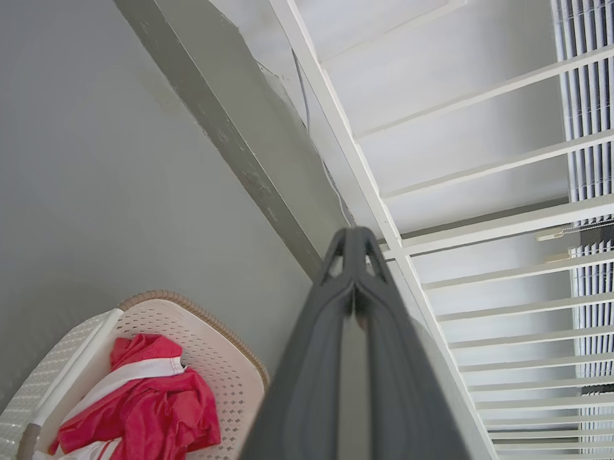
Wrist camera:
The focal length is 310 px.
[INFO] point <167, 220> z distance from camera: 57.8cm.
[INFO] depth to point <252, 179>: 74.8cm.
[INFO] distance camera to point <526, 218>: 79.3cm.
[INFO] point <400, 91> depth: 88.5cm.
